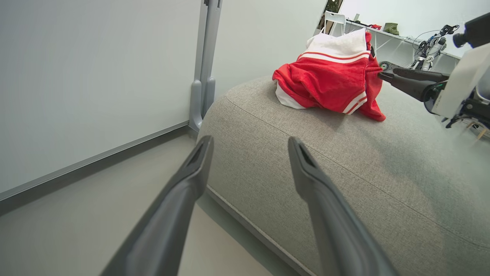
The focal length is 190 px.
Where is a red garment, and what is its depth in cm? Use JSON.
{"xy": [330, 81], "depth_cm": 30.3}
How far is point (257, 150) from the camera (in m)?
0.33
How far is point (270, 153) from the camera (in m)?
0.32
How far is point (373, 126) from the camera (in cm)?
34.8
